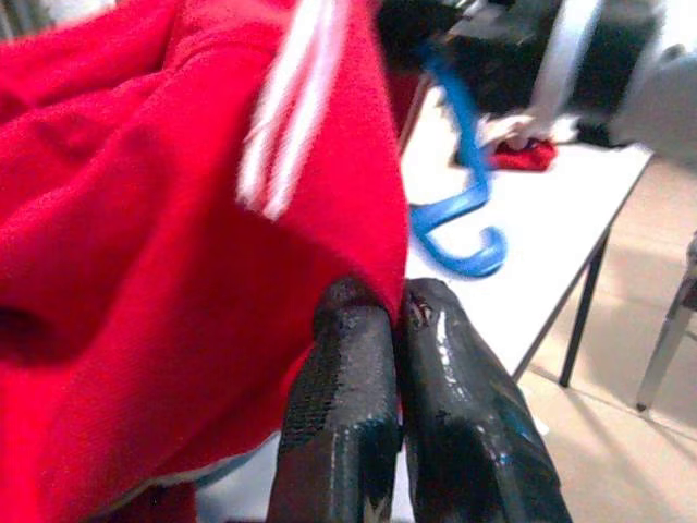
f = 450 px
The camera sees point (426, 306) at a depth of 74 millimetres.
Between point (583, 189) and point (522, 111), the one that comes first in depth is point (522, 111).
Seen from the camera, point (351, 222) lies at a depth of 71 millimetres.
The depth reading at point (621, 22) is 167 millimetres.
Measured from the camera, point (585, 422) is 979 millimetres away.
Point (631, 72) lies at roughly 173 millimetres from the camera.
